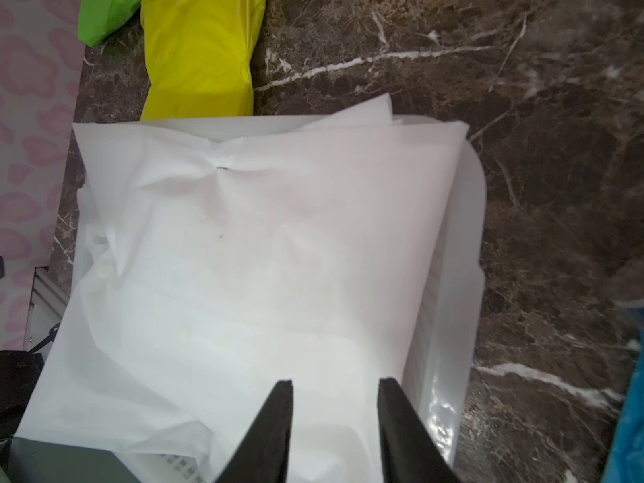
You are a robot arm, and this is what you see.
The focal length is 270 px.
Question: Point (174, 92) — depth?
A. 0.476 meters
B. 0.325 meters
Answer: B

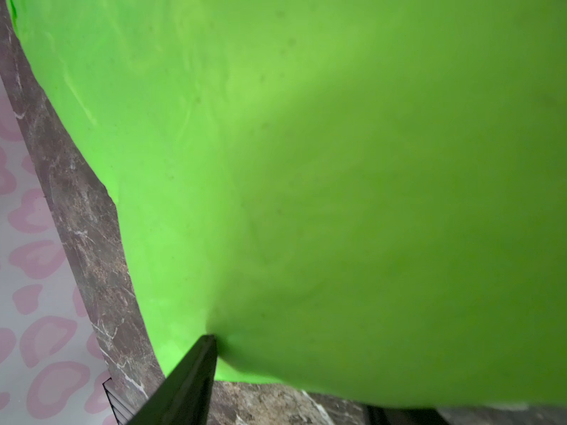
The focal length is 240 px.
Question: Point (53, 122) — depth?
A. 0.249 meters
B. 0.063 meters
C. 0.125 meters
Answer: A

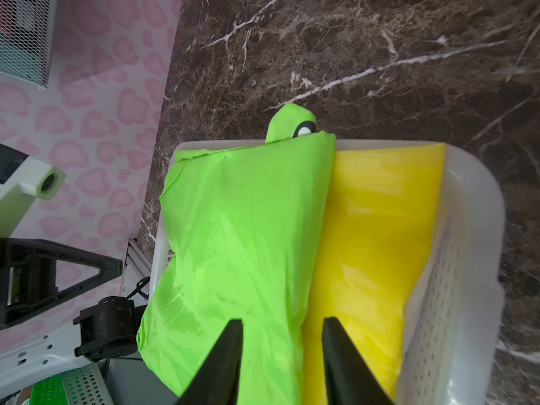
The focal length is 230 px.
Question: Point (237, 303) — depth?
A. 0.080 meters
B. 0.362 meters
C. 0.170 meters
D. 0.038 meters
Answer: C

